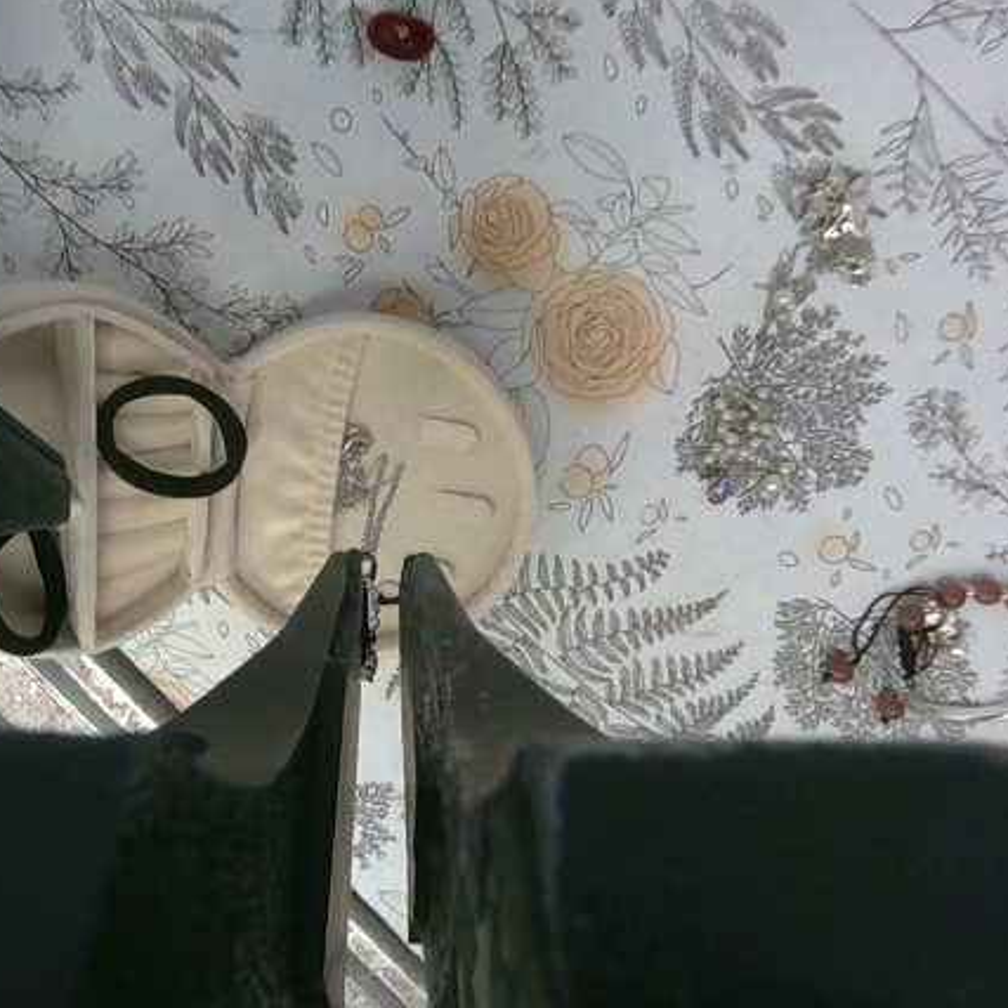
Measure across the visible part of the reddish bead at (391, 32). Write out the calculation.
Actual span ≈ 1.8 cm
Endpoints: (368, 25), (431, 46)
Apparent span = √((431 − 368)² + (46 − 25)²) = 66 px
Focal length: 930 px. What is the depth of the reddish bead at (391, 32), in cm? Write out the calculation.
Distance from the camera = focal length × actual span ÷ apparent span = 930 × 1.8 ÷ 66 = 25.4 cm
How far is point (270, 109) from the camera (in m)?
0.259
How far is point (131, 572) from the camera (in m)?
0.259
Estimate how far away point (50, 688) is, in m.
0.311
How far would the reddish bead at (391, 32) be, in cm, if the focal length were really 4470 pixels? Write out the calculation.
Distance from the camera = focal length × actual span ÷ apparent span = 4470 × 1.8 ÷ 66 = 121.9 cm
